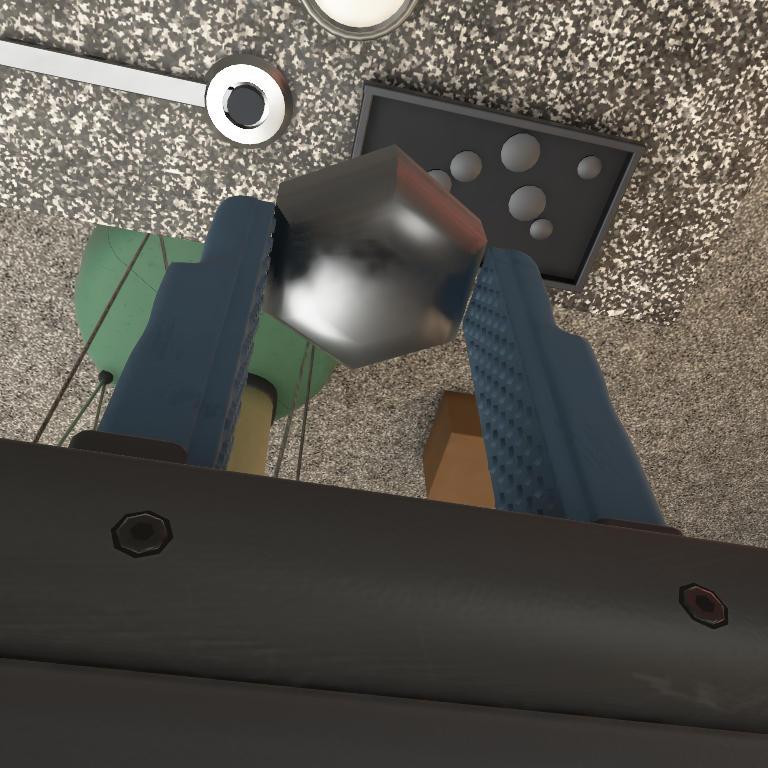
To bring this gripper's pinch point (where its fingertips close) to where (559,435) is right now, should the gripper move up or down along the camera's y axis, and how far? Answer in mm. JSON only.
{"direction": "down", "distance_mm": 32}

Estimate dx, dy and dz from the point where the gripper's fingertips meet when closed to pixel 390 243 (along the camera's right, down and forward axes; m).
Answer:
(0.003, -0.002, -0.012)

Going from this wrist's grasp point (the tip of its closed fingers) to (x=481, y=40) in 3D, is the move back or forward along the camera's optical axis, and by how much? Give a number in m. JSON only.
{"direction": "forward", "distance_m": 0.393}

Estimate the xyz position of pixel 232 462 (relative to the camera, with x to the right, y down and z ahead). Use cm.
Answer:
(-25.7, 13.3, 122.5)

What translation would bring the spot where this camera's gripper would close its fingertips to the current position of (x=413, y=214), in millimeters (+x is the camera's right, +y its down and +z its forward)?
(8, -8, -13)

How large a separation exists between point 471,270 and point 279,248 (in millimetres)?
39

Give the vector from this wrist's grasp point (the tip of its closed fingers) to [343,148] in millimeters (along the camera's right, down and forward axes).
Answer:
(-31, -168, 439)

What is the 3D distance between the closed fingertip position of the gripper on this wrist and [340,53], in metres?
0.456

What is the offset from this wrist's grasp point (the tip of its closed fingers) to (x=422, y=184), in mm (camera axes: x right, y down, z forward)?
(9, -14, -11)

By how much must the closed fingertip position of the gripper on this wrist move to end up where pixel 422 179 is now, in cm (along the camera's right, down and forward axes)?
(1.0, -1.6, -0.8)

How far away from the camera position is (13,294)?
154.3 centimetres

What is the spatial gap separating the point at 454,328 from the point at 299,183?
45 millimetres

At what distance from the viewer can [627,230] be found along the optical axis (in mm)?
644

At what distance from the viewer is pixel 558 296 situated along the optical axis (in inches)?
26.90

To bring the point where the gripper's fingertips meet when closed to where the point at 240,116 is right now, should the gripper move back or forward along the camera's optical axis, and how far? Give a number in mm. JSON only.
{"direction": "forward", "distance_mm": 407}

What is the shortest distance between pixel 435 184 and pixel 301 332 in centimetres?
4.1

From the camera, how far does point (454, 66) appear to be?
0.554 meters

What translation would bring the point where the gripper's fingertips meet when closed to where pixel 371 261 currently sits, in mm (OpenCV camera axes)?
(0, 1, -10)

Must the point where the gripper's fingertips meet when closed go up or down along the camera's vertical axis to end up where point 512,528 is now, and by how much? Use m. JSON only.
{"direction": "down", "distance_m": 0.038}

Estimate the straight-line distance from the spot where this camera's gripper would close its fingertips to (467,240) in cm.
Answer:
2.0
